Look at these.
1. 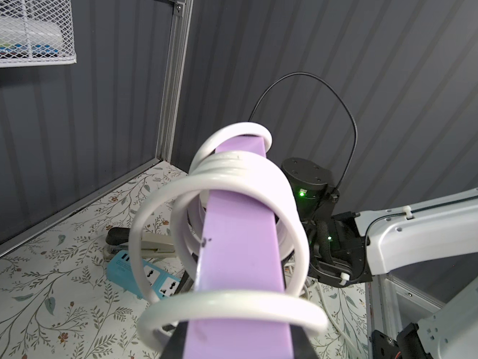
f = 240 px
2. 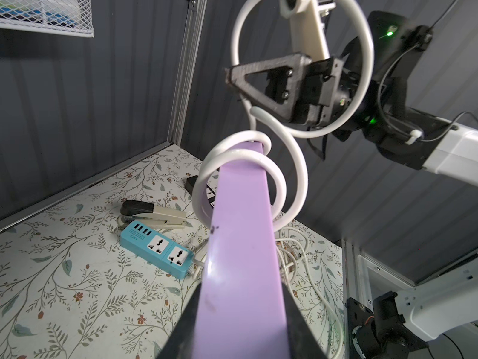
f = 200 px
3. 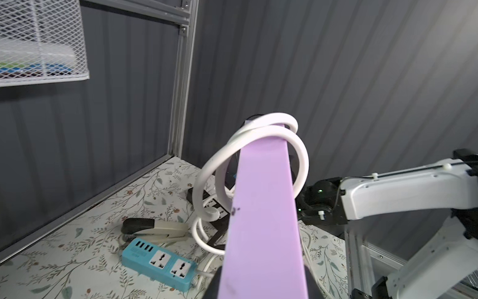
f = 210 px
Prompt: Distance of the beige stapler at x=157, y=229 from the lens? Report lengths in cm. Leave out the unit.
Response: 50.6

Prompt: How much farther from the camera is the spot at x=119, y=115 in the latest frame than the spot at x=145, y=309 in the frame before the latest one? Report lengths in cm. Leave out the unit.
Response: 22.8

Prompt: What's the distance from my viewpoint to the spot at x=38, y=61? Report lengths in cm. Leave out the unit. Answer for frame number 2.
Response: 33.8

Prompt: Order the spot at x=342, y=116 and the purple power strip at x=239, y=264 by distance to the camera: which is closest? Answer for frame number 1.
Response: purple power strip at x=239, y=264

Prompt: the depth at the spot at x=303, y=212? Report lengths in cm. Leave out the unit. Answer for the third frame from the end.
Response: 28.6

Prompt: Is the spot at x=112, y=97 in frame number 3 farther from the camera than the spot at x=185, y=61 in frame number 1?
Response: No.

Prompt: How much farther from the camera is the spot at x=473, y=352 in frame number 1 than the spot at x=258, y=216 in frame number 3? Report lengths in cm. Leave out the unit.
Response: 25.6

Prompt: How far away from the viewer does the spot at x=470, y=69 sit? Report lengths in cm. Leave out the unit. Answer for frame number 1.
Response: 48.1

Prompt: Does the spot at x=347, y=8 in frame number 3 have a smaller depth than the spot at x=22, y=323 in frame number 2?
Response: No.

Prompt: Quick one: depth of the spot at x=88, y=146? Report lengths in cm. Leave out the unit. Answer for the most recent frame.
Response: 54.9

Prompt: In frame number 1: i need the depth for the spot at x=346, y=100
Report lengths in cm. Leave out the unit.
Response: 58.2

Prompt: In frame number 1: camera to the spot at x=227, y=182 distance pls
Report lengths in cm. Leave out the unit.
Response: 10.4

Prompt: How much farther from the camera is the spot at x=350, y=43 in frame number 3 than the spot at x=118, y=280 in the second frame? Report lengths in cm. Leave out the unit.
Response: 13.7

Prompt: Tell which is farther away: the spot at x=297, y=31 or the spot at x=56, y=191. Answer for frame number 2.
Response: spot at x=56, y=191

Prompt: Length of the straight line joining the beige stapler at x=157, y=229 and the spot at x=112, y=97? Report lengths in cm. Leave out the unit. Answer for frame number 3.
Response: 32.7

